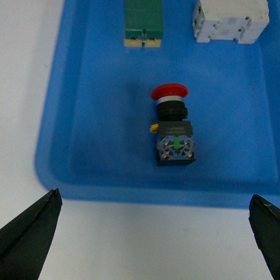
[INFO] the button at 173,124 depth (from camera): 0.22 metres
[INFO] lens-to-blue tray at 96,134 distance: 0.25 metres
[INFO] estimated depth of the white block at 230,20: 0.27 metres
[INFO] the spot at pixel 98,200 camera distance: 0.20 metres
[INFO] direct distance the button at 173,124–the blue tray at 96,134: 0.08 metres
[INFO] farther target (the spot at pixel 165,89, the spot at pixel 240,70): The spot at pixel 240,70
